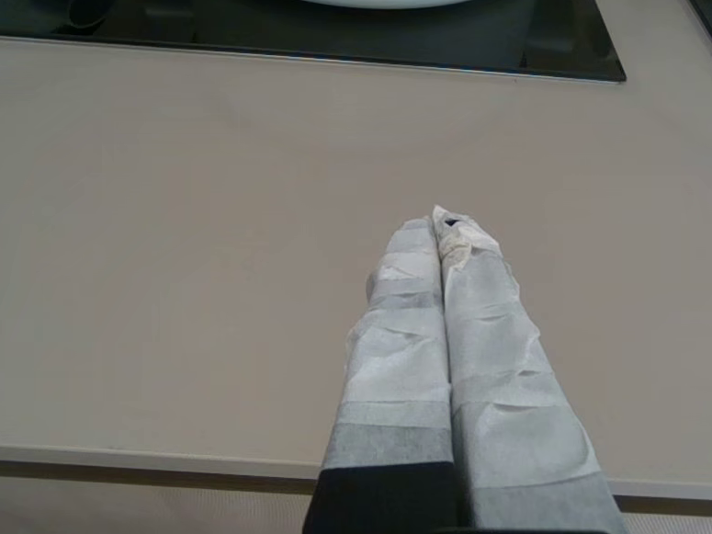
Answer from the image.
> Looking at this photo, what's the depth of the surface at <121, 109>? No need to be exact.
36 centimetres
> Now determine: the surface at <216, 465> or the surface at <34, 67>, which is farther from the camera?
The surface at <34, 67>
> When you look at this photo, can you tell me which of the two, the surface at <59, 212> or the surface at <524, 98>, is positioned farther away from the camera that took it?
The surface at <524, 98>
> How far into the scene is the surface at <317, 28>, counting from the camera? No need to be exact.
40 centimetres
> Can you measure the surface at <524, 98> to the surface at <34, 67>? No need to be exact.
31 centimetres
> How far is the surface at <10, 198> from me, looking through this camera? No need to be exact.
32 centimetres
